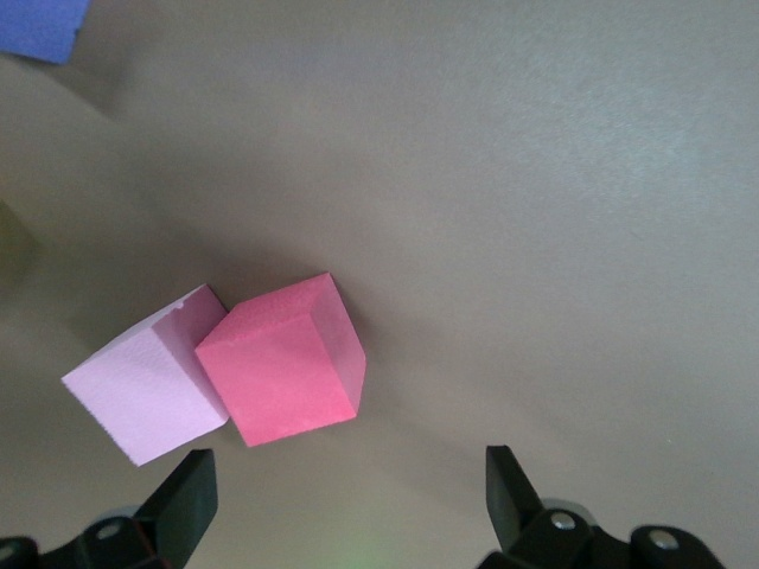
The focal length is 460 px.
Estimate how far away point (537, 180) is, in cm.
23.9
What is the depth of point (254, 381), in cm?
22.0
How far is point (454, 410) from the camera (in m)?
0.28
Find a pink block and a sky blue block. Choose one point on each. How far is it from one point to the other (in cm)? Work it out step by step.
Pink block: pixel (282, 360), depth: about 21.6 cm
Sky blue block: pixel (38, 29), depth: about 20.8 cm
Gap in the image plane: about 18.8 cm
Depth gap = 21.6 - 20.8 = 0.8 cm
Straight-line distance = sqrt(gap in the image plane^2 + depth gap^2) = sqrt(18.8^2 + 0.8^2) = 18.8 cm
